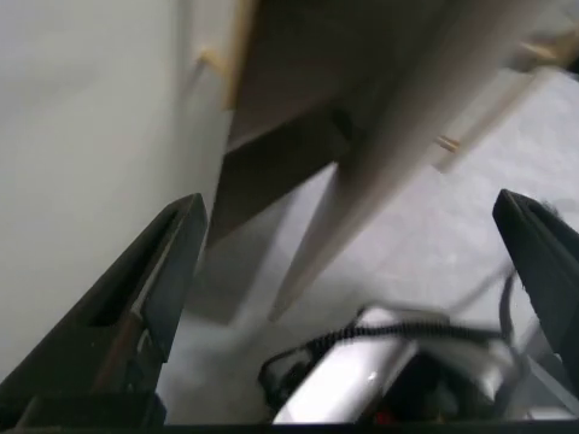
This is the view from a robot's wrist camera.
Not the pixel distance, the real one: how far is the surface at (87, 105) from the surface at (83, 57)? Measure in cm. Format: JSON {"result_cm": 3.4}
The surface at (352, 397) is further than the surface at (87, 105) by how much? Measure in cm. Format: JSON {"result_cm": 28.7}
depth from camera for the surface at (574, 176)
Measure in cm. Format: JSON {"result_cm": 140.3}
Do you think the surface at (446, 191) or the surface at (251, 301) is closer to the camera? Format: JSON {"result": "surface at (251, 301)"}
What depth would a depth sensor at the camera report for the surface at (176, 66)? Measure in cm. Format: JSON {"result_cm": 24.1}
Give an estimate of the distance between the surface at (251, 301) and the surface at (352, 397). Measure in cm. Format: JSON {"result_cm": 31.7}
